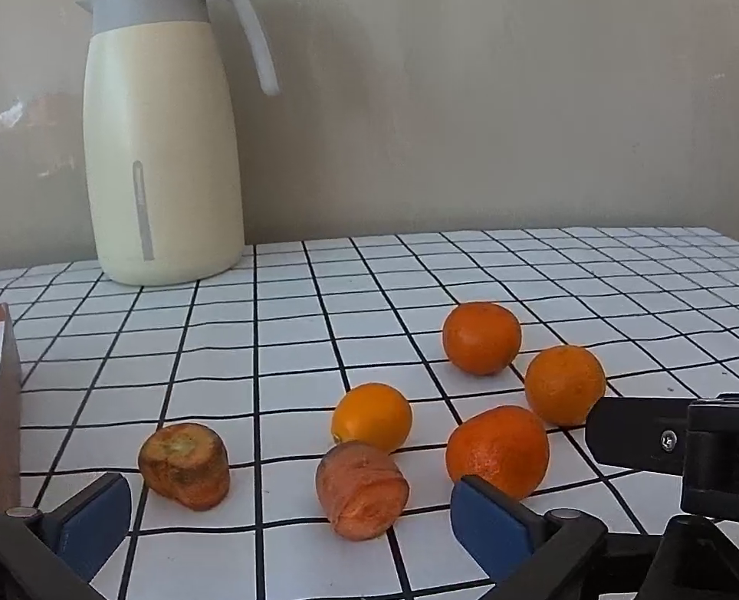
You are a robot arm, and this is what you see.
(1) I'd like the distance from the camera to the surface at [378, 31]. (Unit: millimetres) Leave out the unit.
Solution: 542
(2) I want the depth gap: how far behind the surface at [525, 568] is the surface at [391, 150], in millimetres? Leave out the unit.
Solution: 505
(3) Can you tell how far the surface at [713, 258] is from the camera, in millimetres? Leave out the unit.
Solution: 529
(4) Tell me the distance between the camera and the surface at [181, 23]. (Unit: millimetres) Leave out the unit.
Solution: 399
